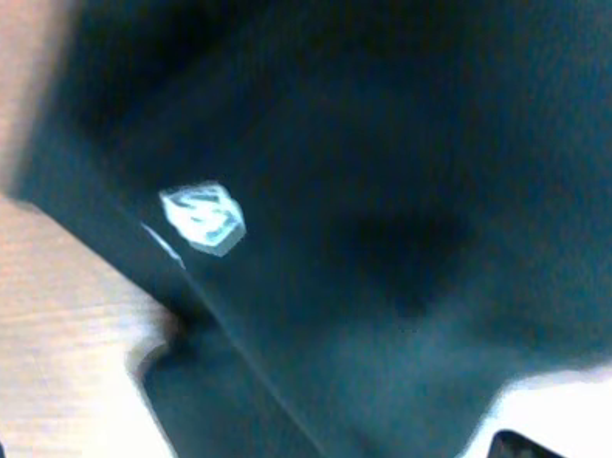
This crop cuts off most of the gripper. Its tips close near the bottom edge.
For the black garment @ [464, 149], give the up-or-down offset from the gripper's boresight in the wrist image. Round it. 4cm up in the tool frame.
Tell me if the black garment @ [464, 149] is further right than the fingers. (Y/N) Y.
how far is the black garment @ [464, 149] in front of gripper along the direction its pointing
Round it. Approx. 9cm.
